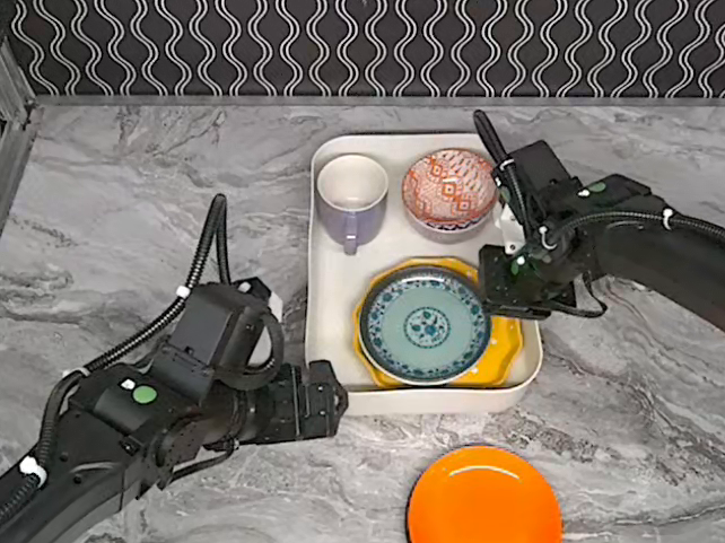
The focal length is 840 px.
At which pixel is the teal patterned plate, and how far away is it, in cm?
(426, 326), 97.0 cm
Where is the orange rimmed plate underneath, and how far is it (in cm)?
(485, 524), 85.0 cm
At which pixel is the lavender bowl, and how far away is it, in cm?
(439, 216), 105.7 cm
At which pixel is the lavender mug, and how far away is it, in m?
(352, 187), 1.071 m
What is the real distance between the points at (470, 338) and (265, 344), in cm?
23.8
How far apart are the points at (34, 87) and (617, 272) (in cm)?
92.8
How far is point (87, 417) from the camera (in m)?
0.563
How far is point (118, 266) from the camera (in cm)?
104.2
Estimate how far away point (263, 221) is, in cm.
109.1
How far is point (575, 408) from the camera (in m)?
0.939
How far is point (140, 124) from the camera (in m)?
1.199
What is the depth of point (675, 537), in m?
0.848
